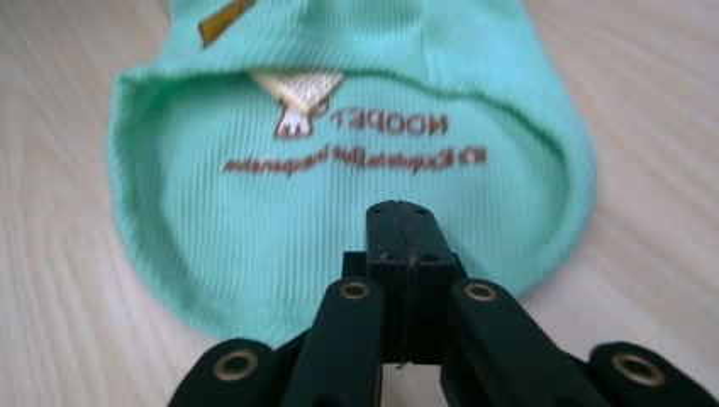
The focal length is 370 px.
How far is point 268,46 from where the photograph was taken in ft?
0.488

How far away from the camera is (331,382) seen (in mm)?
48

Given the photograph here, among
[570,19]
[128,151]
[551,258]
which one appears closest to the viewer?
[551,258]

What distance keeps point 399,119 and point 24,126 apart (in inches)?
6.46

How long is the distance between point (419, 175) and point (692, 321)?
0.093m

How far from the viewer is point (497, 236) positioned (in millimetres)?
124

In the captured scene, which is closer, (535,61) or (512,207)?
(512,207)

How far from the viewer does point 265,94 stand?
156mm

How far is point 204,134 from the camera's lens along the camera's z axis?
0.493 ft

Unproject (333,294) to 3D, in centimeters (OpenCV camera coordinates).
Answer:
(-0.5, 1.7, 6.8)

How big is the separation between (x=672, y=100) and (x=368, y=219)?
0.137 metres

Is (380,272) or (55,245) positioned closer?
(380,272)

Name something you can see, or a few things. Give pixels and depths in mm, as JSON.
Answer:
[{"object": "green cloth", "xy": [356, 170], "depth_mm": 138}]

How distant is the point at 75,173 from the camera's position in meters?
0.148

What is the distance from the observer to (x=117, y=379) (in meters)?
0.114

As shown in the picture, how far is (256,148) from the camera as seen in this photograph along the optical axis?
146 millimetres

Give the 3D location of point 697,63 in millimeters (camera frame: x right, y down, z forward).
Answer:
(137, -56, 148)

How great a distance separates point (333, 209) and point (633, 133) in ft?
0.379
